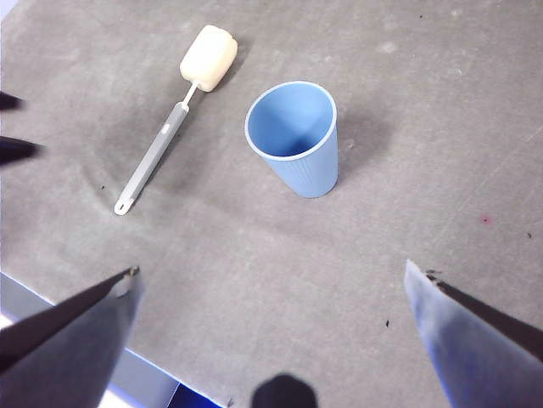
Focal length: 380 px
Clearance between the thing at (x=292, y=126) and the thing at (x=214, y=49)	151 mm
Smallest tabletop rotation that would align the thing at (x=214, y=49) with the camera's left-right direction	52°
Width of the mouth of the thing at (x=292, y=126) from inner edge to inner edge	77 mm
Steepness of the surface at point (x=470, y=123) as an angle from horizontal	0°
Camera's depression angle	61°
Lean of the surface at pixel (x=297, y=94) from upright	6°
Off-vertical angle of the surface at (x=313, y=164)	8°
